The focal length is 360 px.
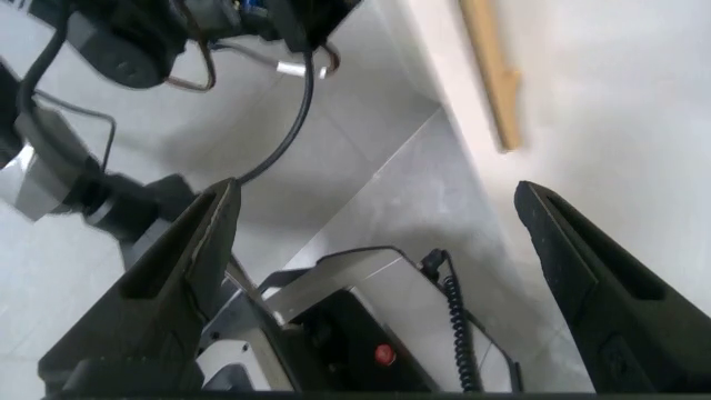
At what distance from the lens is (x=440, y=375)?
19.28 inches

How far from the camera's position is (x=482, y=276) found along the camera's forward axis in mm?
729

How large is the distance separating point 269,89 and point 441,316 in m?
0.511

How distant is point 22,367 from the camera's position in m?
0.709

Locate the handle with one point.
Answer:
(488,67)

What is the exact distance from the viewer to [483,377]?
46.3 centimetres

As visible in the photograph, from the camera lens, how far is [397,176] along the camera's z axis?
0.945 meters

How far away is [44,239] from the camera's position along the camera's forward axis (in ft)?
2.002

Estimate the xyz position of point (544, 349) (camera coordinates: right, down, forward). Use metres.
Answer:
(0.333, 0.262, 0.626)

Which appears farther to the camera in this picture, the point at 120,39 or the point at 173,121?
the point at 173,121

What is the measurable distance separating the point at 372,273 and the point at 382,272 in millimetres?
18

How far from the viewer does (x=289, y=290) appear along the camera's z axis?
2.283ft

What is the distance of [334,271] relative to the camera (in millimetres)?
657

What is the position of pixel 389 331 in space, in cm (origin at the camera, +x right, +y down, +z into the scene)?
(5.5, 20.1, 54.9)

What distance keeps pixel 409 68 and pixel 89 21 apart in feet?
2.255

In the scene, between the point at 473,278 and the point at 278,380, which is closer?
the point at 278,380

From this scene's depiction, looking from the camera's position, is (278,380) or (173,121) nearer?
(278,380)

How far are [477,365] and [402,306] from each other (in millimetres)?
134
